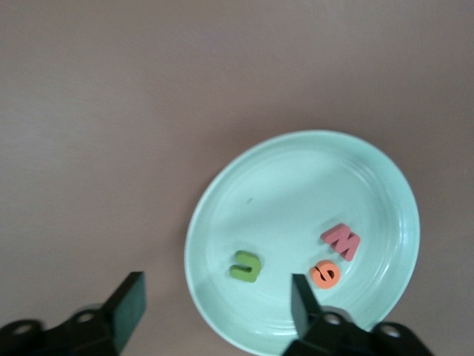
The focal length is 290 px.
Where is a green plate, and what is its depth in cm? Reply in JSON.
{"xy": [305, 182], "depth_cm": 24.0}
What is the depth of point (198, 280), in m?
0.23
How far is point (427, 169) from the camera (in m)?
0.26
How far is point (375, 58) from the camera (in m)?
0.23
